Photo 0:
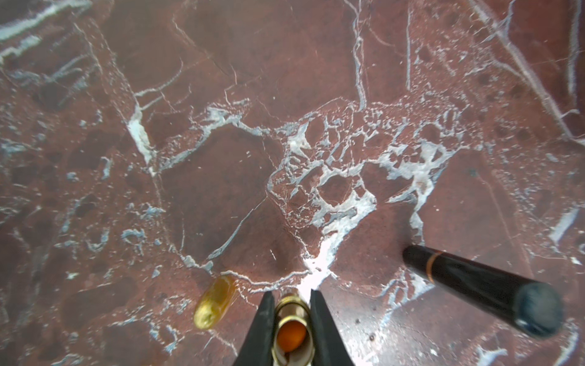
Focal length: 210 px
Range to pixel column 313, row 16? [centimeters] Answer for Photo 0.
17.1 cm
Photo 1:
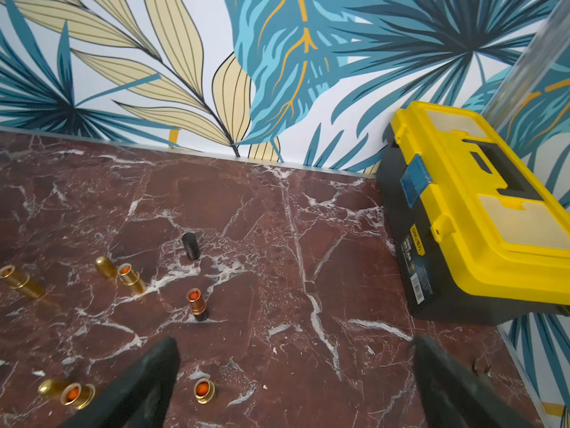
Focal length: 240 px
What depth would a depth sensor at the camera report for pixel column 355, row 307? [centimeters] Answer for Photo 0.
15.2 cm
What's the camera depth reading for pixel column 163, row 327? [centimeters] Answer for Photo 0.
14.7 cm
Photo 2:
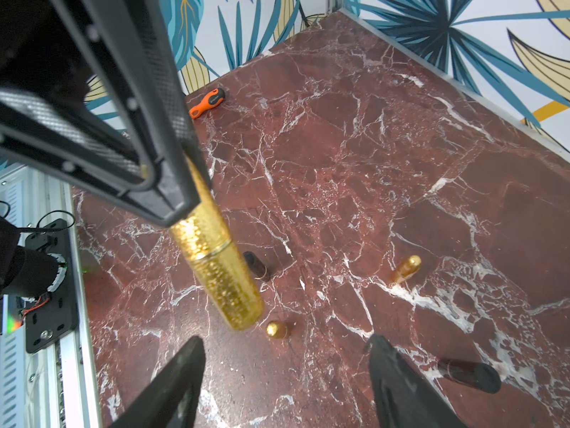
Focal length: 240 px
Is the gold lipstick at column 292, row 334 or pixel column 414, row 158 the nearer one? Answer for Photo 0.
The gold lipstick at column 292, row 334
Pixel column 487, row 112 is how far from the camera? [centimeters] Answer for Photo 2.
39.9 cm
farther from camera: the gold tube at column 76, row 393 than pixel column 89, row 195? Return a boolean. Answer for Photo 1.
False
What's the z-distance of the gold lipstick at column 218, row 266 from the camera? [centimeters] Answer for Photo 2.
9.0 cm
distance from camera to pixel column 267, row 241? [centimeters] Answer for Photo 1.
44.2 cm
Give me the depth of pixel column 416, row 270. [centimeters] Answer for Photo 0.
14.4 cm
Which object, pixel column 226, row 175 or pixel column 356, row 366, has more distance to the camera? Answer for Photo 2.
Pixel column 226, row 175
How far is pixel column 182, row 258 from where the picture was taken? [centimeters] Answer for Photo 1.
40.6 cm
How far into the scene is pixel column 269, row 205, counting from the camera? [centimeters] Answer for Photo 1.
49.6 cm
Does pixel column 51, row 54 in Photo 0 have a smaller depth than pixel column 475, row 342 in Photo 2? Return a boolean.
True
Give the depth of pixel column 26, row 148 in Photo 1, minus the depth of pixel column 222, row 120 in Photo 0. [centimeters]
36.2 cm
